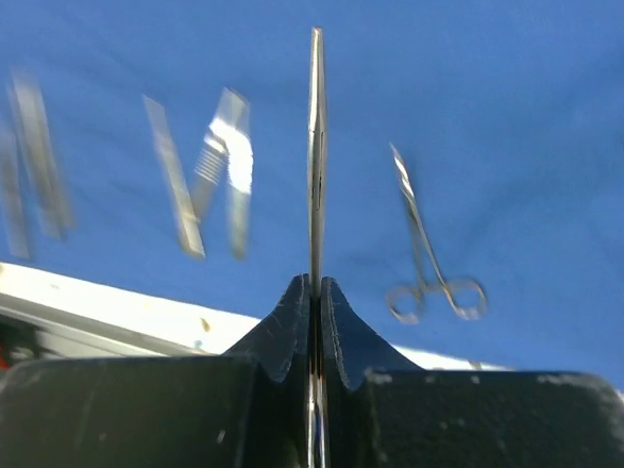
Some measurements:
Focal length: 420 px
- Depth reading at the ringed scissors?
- 0.28 meters
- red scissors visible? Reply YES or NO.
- NO
